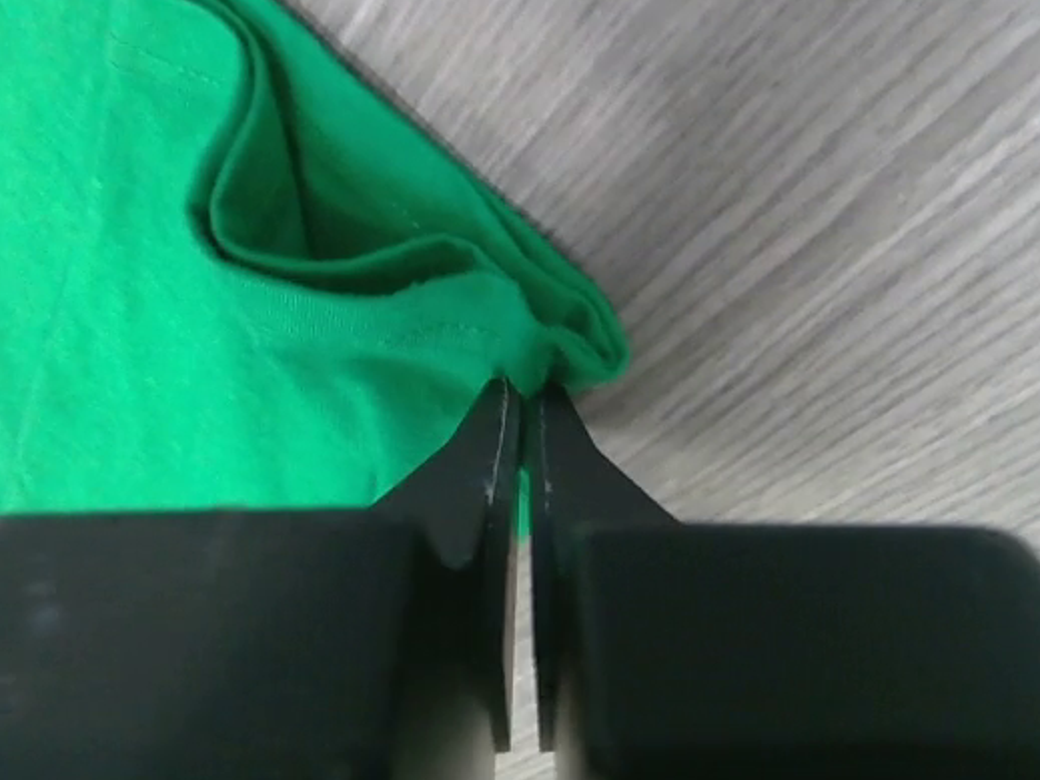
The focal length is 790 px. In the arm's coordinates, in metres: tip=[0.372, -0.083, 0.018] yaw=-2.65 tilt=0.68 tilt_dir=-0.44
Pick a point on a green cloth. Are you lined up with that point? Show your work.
Green cloth: pixel (197, 279)
Where the gripper would land if lowered straight down: (532, 398)
Error right in the image ≈ -0.081 m
Error up in the image ≈ 0.015 m
Image right, in the arm's axes = (cos(yaw), sin(yaw)) = (cos(-2.65), sin(-2.65)) = (-0.882, -0.472)
Image up, in the arm's axes = (-sin(yaw), cos(yaw)) = (0.472, -0.882)
Move = error right × image right + error up × image up = -0.081 × (-0.882, -0.472) + 0.015 × (0.472, -0.882) = (0.079, 0.025) m
Target = tip + move = (0.372, -0.083) + (0.079, 0.025) = (0.451, -0.058) m
Length of the move = √(0.079² + 0.025²) = 0.083 m
Lined up (within 0.02 m)? 0.083 ≥ 0.02, so no
